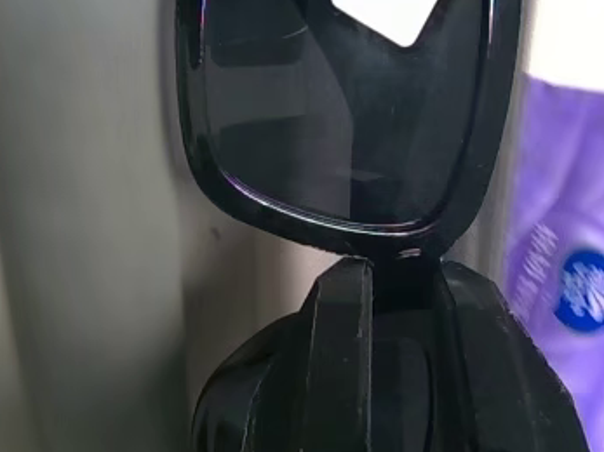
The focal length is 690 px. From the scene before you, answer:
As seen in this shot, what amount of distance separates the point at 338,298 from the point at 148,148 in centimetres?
3.8

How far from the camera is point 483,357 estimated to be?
3.56 inches

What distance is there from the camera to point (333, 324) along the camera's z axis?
0.322 feet

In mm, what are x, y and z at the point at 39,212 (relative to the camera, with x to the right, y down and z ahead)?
(-43, -2, 114)

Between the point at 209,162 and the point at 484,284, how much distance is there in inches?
1.95

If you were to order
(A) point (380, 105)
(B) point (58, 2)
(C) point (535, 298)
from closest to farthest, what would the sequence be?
(B) point (58, 2)
(A) point (380, 105)
(C) point (535, 298)

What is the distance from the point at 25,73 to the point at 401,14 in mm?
60

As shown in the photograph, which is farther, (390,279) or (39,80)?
(390,279)

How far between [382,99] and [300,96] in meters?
0.014

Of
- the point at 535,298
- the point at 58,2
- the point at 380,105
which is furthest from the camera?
the point at 535,298

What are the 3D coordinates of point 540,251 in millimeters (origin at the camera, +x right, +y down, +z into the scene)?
(79, 8, 225)

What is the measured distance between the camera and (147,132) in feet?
0.359

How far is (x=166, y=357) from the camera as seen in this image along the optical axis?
0.125 m

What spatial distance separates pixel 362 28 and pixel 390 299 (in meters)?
0.048

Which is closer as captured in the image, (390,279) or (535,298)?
(390,279)

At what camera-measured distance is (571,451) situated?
0.253 ft

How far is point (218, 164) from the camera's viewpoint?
11.7 centimetres

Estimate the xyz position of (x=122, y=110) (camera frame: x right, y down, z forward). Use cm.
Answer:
(-2.7, -1.8, 10.6)

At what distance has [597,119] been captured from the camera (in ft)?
0.693

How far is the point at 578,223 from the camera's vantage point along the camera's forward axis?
21.6 cm

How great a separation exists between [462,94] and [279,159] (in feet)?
0.110

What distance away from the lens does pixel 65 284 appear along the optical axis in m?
0.118

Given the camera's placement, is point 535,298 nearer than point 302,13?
No
